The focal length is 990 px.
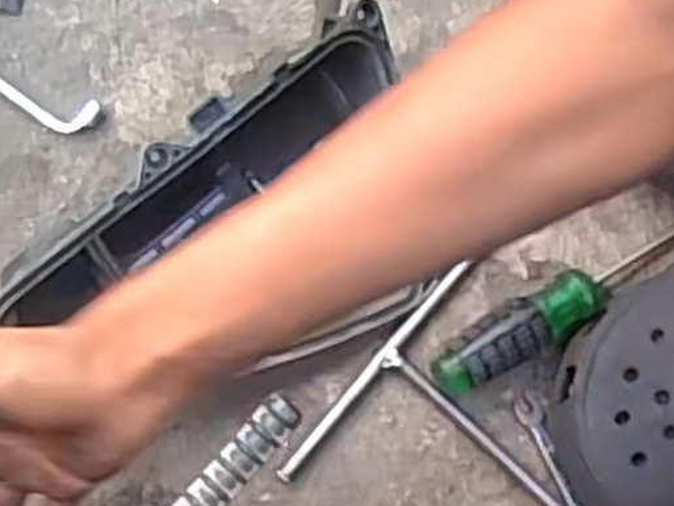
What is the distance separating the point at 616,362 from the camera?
57.8cm

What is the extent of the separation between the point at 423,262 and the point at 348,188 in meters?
0.041

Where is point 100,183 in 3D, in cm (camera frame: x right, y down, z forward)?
(-14.5, -4.3, 59.6)

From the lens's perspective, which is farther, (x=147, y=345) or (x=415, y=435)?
(x=415, y=435)

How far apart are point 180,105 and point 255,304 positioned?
260 millimetres

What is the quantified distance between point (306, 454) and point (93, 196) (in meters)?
0.200

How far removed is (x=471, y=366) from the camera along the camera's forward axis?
1.888 feet

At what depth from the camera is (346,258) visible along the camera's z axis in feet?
1.239

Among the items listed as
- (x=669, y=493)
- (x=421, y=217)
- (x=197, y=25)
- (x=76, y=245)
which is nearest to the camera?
(x=421, y=217)

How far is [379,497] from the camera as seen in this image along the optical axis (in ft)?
1.943

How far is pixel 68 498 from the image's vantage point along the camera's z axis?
443 mm

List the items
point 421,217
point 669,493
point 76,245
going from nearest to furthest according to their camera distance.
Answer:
1. point 421,217
2. point 76,245
3. point 669,493

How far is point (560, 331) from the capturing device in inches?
23.53

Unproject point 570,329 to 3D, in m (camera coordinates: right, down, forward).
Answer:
(0.135, 0.044, 0.600)

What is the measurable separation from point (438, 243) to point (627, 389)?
0.241 meters

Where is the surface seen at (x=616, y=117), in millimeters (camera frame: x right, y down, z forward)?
(97, -47, 357)

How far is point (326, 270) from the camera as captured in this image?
38.0 cm

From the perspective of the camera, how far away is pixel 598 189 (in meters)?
0.376

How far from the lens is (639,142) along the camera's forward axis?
14.26 inches

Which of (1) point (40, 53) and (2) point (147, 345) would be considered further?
(1) point (40, 53)

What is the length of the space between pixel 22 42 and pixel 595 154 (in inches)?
15.18

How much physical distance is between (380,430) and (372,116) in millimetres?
269

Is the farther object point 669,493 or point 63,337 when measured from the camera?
point 669,493
